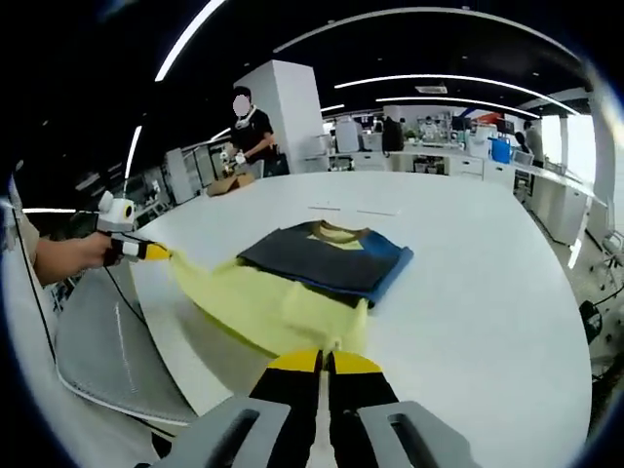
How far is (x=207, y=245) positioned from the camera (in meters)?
0.550

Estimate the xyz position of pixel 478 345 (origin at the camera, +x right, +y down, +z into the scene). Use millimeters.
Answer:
(183, 108, 168)

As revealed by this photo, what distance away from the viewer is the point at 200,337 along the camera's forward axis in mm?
249

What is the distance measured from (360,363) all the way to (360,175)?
103.8 centimetres

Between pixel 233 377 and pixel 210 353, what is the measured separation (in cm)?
5.8

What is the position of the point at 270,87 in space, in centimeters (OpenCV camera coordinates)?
(-72.0, -240.8, 223.5)

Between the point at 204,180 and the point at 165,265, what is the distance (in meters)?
6.050

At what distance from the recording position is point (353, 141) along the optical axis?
2.274 m

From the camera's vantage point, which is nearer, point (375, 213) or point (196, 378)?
point (196, 378)

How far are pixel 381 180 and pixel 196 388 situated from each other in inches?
36.88

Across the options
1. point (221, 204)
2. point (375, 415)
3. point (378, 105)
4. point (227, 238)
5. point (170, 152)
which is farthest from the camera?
point (378, 105)

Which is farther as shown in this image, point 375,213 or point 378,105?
point 378,105

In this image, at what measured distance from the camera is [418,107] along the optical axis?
14.764ft

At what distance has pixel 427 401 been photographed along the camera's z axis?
5.44 inches

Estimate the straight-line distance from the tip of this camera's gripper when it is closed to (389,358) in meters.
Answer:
0.108

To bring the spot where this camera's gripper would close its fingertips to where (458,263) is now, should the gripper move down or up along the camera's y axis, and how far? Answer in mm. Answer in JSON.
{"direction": "up", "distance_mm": 36}

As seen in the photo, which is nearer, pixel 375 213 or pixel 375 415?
pixel 375 415

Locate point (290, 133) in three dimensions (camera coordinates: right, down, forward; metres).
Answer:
(-0.438, -1.747, 2.644)

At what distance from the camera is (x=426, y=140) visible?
439.2cm

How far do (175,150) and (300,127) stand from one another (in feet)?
13.975

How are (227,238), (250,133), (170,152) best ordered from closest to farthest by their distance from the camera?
(227,238), (250,133), (170,152)

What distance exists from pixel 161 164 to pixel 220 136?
6.645ft

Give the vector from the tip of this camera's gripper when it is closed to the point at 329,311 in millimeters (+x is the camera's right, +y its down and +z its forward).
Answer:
(1, 24, 139)

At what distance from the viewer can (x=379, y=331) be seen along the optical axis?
0.226 m

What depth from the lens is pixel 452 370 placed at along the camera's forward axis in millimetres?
156

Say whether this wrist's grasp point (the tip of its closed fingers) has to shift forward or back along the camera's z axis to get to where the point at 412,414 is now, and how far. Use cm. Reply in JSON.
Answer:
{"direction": "back", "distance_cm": 8.2}

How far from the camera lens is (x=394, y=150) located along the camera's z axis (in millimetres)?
2074
